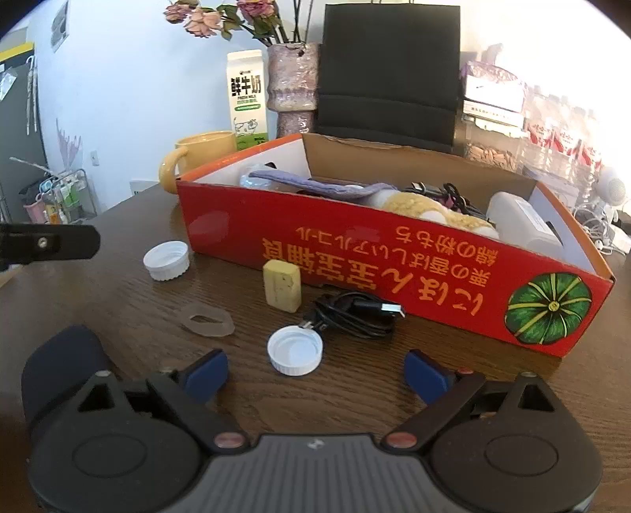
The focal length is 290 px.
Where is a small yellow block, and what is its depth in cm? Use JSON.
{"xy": [281, 276], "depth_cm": 18.1}
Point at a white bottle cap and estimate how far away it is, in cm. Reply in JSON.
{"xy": [294, 348], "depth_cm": 15.9}
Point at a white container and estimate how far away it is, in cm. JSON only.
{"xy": [520, 227], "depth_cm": 17.4}
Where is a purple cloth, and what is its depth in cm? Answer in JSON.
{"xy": [334, 191], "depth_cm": 20.2}
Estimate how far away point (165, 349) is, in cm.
16.6
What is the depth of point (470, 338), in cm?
17.2
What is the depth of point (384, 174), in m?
0.36
